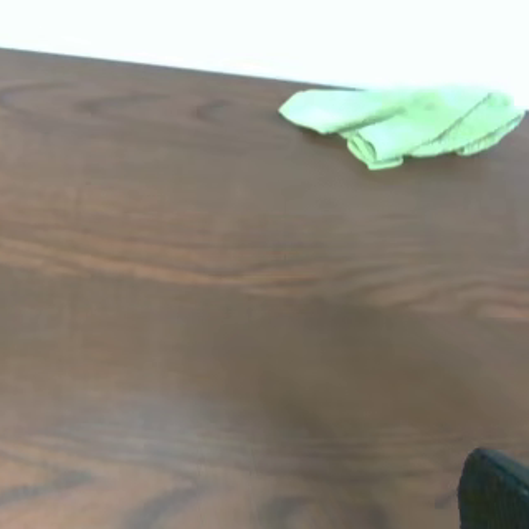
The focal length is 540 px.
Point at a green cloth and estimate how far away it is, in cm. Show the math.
Position in the image: (422, 123)
Opposite edges: (318, 131), (515, 126)
Apparent span = √((515 − 318)² + (131 − 126)²) = 197 px
True span ≈ 23.0 cm
Distance = focal length × true span / apparent span = 540 × 23.0 / 197 = 63.0 cm
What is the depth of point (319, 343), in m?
0.473
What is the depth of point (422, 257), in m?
0.540
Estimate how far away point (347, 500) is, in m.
0.396
